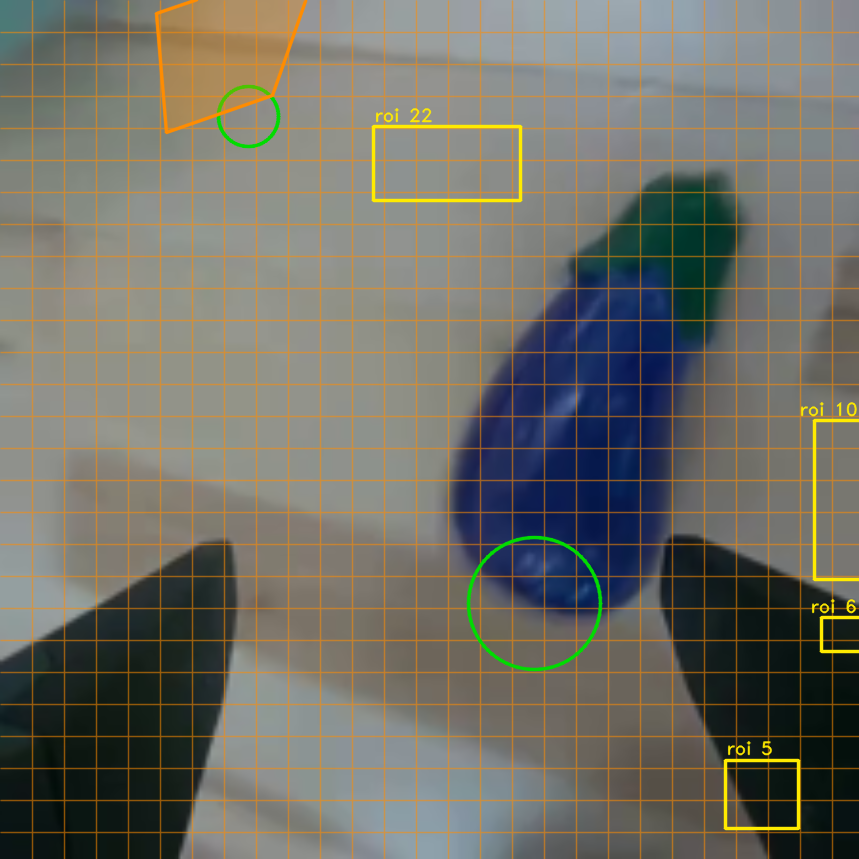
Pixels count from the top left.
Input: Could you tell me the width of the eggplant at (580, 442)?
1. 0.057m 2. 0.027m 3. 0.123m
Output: 2.
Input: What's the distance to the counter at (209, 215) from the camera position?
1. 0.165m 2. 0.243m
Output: 1.
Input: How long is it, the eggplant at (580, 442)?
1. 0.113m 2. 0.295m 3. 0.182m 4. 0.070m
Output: 4.
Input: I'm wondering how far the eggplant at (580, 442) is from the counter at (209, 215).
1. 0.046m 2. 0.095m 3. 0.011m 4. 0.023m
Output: 2.
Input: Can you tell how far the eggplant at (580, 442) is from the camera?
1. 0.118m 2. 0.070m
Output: 1.
